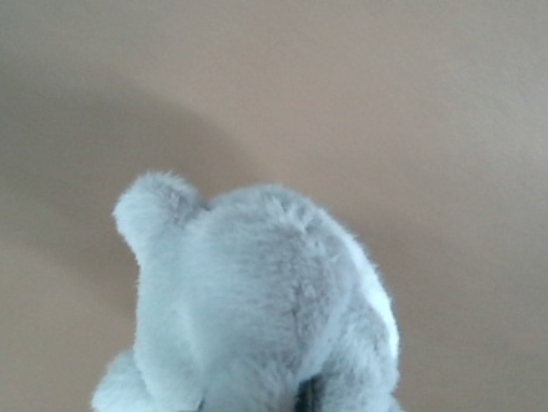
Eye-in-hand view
* **camera depth of the spot at (293, 403):** 0.140 meters
* **the spot at (172, 327) ↔ the small pale grey plush toy at (256, 296) distance:** 0.034 meters
* **lens-to-small pale grey plush toy at (256, 296) distance:** 0.155 meters
* **the spot at (251, 313) or the spot at (77, 46) in front:** The spot at (251, 313)
* **the spot at (172, 327) vs the spot at (399, 89) nearer camera:** The spot at (172, 327)
